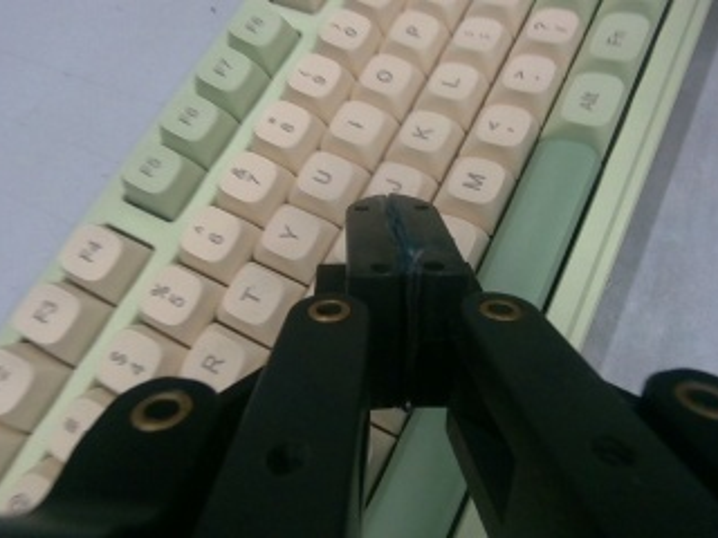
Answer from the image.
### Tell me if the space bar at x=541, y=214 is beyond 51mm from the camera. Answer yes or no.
yes

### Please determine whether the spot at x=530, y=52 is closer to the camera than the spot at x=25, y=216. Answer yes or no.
yes

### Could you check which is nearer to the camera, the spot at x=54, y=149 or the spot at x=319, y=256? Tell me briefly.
The spot at x=319, y=256.

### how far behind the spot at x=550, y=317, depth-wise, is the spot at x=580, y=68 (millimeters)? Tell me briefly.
Depth difference is 20mm.

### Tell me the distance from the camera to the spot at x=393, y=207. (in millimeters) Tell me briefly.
About 106mm.

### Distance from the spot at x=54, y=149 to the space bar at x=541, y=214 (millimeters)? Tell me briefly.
About 195mm, straight-line.

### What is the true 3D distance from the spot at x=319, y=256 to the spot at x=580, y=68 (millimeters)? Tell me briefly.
Just about 91mm.

